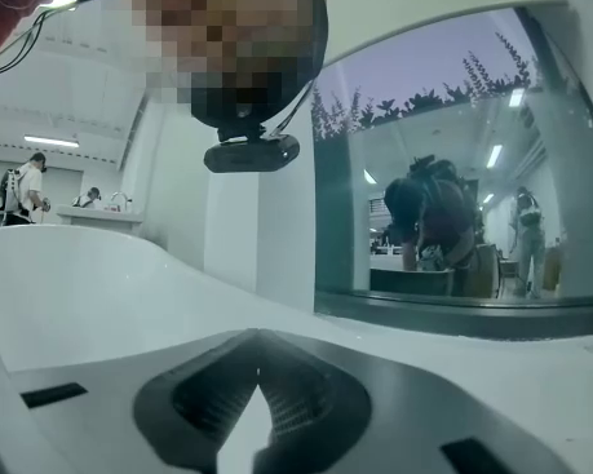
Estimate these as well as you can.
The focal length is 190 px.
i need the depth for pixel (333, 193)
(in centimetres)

around 70.1 cm

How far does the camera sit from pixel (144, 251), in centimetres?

around 57.2 cm

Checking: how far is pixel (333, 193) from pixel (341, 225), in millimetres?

around 119 mm

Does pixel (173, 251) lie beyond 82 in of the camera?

no

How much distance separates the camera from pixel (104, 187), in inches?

around 147.5 in

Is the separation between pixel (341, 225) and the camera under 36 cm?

no

